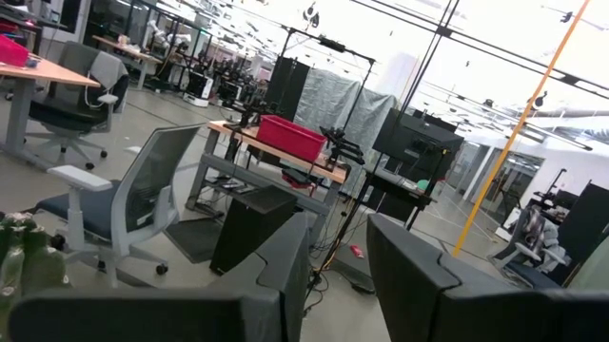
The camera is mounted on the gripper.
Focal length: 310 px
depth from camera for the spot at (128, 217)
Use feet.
4.8
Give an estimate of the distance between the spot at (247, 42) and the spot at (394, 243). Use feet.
18.4
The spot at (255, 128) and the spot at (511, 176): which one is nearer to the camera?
spot at (255, 128)
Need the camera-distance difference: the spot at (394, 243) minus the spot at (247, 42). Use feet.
-16.6
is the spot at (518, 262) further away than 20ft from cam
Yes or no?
No
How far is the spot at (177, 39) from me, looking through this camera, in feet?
17.8
